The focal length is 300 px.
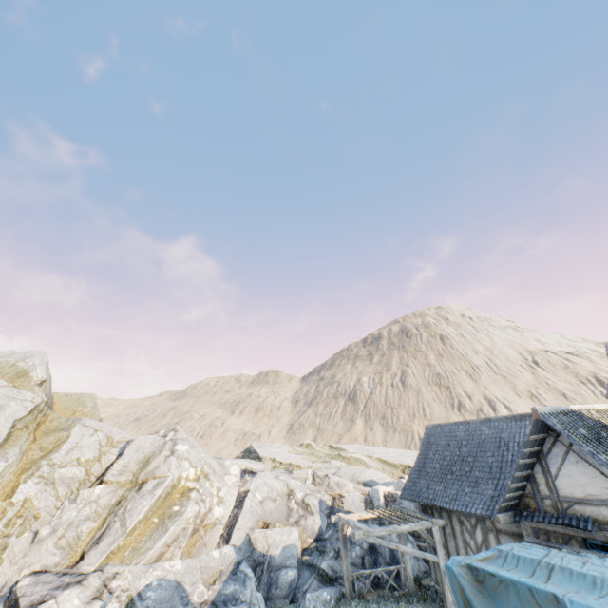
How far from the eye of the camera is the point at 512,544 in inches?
321

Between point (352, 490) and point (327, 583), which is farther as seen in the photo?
point (352, 490)

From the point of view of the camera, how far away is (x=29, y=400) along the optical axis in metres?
16.6

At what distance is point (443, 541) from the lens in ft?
40.4

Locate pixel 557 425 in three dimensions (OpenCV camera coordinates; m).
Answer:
(6.88, 3.29, 8.26)

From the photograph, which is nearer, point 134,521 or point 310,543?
point 134,521

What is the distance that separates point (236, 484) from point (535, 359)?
81.0 meters

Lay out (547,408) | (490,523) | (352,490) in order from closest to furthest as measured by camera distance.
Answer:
(547,408)
(490,523)
(352,490)

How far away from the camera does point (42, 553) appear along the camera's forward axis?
1208 centimetres

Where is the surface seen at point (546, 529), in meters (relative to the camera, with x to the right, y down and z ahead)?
(6.91, 6.42, 8.65)

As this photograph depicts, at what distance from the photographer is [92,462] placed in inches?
663

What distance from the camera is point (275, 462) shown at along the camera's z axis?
2775 centimetres

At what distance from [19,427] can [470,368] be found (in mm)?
80178

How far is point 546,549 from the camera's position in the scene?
302 inches

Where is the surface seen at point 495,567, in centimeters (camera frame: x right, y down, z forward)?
(435, 599, 691)

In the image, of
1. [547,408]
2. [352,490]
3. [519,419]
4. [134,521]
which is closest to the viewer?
[547,408]

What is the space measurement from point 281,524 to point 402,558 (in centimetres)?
649

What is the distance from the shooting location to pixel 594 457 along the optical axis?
7.50 metres

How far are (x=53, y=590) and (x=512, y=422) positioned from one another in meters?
17.8

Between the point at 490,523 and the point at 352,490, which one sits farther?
the point at 352,490

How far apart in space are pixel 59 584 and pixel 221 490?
6909 mm

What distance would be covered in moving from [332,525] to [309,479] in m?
4.83

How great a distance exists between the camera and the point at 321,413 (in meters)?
79.7
